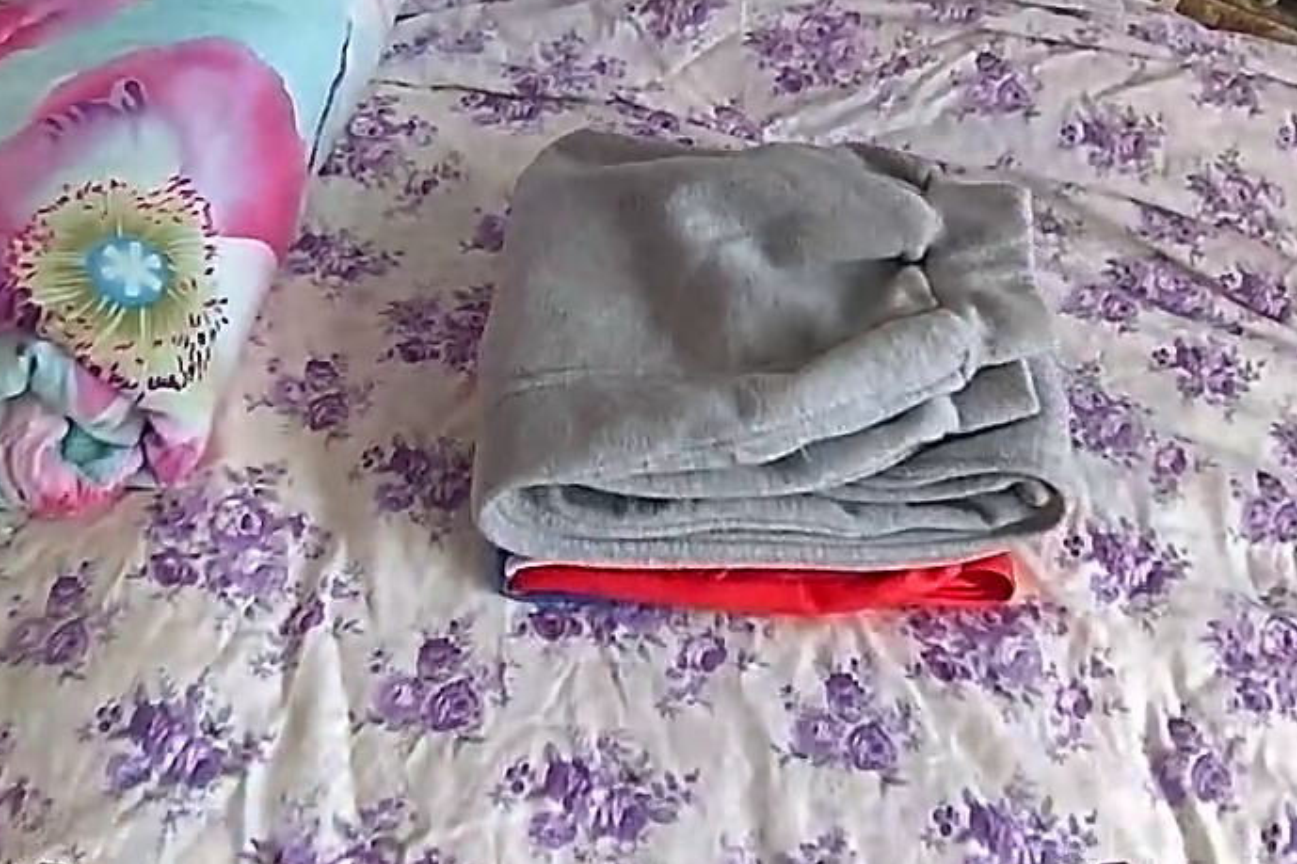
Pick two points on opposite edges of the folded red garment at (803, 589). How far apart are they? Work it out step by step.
True size ≈ 21.3 cm
Edge pixels: (513, 595), (1017, 585)
Size in the image = √((1017 - 513)² + (595 - 585)²) = 504 px
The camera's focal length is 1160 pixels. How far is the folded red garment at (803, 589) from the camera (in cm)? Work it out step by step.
Depth = focal length × true size / size in the image = 1160 × 21.3 / 504 = 49.0 cm
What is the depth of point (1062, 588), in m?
0.479
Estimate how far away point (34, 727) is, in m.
0.399
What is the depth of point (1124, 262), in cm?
58.4
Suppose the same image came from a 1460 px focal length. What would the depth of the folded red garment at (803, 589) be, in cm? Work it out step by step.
Depth = focal length × true size / size in the image = 1460 × 21.3 / 504 = 61.7 cm
